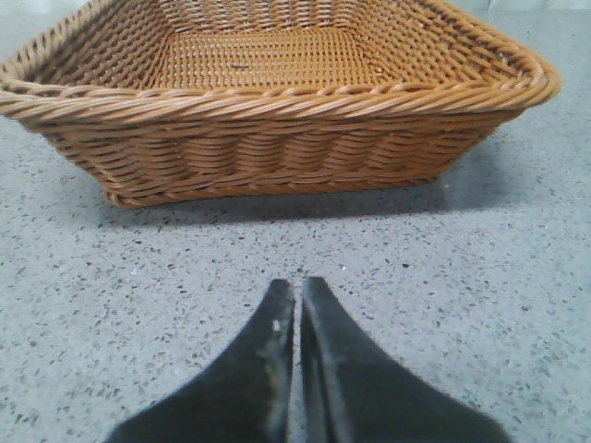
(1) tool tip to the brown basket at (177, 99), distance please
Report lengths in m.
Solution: 0.099 m
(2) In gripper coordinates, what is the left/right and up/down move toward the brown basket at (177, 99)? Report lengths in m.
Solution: 0.043 m to the left, then 0.048 m up
